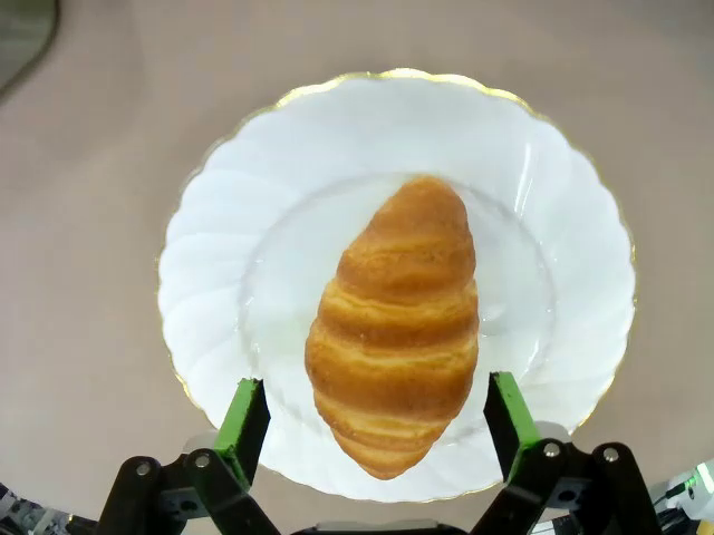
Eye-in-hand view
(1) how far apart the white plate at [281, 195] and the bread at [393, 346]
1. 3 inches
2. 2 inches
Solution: 1
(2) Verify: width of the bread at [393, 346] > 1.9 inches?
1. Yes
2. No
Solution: 1
